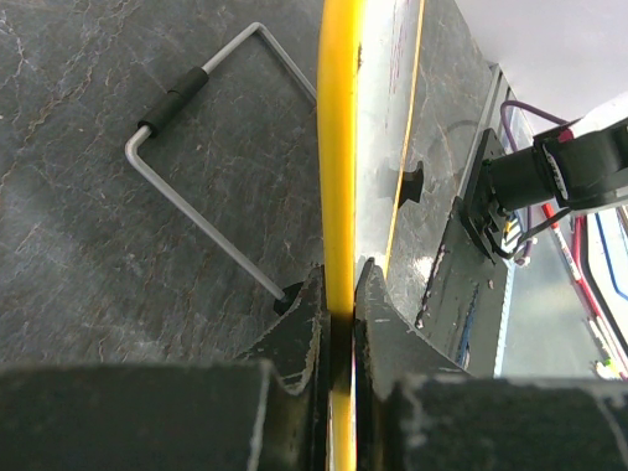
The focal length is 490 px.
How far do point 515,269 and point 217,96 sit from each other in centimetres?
41.8

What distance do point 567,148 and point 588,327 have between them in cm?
40.5

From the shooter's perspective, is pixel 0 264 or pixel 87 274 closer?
pixel 0 264

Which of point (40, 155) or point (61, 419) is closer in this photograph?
point (61, 419)

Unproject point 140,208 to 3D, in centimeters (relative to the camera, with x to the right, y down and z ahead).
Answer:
(-7.6, -1.2, 22.1)

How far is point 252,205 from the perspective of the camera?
10.68 inches

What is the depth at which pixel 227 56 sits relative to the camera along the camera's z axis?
285mm

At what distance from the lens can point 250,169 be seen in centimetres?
27.7

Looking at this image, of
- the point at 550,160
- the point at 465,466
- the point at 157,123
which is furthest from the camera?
the point at 550,160

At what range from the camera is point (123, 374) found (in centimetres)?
3.5

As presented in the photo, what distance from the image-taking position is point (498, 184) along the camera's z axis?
0.517 meters

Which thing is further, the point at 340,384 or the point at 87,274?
the point at 87,274

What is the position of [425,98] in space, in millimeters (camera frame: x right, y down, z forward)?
(116, -143, 493)

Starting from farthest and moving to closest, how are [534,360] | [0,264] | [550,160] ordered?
[534,360], [550,160], [0,264]

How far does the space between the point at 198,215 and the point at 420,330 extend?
203mm

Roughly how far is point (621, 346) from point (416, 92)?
613 millimetres

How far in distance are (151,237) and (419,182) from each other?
213mm

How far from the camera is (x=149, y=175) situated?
22.6cm

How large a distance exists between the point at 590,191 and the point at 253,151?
1.121ft

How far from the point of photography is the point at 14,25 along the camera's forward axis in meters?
0.200

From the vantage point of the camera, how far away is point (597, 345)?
0.738 m

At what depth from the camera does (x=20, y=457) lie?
0.105 ft

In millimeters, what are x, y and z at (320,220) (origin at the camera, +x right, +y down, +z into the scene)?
(4, -10, 311)
